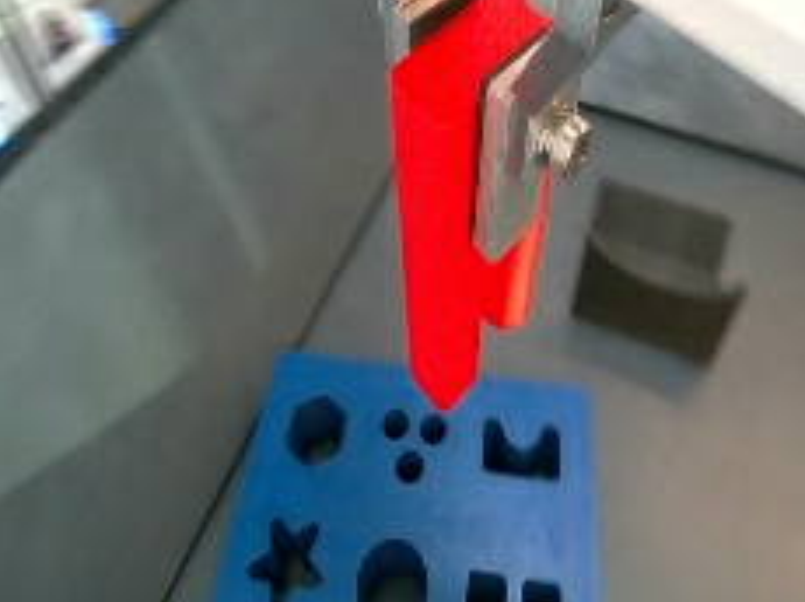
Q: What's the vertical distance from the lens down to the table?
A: roughly 38 centimetres
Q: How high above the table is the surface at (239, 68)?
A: roughly 12 centimetres
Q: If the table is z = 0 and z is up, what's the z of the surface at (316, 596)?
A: roughly 5 centimetres
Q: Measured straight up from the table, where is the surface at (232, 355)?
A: roughly 3 centimetres
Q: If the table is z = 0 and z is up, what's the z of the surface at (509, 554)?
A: roughly 5 centimetres
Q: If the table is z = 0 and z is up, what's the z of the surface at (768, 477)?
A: roughly 0 centimetres
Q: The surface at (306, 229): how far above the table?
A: roughly 4 centimetres
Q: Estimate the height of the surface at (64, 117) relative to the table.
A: roughly 16 centimetres
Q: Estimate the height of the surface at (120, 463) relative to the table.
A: roughly 5 centimetres
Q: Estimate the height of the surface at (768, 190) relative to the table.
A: roughly 0 centimetres
